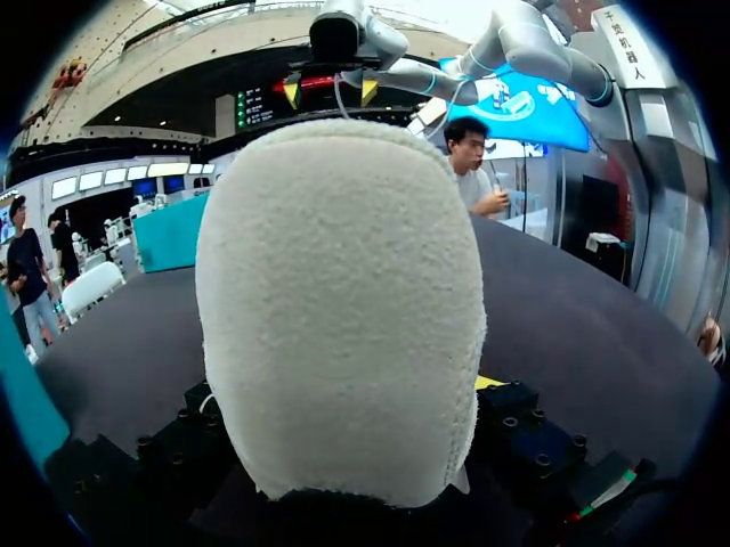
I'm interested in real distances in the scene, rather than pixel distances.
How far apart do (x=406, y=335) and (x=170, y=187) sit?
716.0 cm

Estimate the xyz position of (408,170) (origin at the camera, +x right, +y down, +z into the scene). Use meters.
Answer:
(0.008, -0.020, 0.041)

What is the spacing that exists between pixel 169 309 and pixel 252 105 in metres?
7.32

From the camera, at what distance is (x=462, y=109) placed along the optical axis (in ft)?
4.14

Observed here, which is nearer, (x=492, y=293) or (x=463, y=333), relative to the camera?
(x=463, y=333)

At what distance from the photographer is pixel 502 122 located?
1.15 m

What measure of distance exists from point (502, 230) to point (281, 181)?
1.939 feet

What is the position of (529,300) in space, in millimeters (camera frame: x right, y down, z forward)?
(176, 22, 210)

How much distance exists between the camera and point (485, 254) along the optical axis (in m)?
0.35

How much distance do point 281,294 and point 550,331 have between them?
21.8 centimetres

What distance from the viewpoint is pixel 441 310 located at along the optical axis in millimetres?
42

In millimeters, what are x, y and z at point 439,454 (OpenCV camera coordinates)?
(17, 38, 40)

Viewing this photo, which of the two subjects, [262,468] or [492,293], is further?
[492,293]

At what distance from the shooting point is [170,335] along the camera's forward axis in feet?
0.62

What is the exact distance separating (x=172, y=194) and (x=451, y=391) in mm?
6864

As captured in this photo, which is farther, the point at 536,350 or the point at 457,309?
the point at 536,350

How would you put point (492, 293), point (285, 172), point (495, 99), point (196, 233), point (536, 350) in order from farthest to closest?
point (495, 99) > point (196, 233) > point (492, 293) > point (536, 350) > point (285, 172)

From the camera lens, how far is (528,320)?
18.0 centimetres

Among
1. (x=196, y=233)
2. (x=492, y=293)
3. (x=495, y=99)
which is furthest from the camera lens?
(x=495, y=99)

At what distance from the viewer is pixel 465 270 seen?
43 mm

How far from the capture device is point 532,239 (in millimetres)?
422

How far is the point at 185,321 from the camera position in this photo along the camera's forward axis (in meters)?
0.21

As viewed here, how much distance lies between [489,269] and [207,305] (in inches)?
12.81
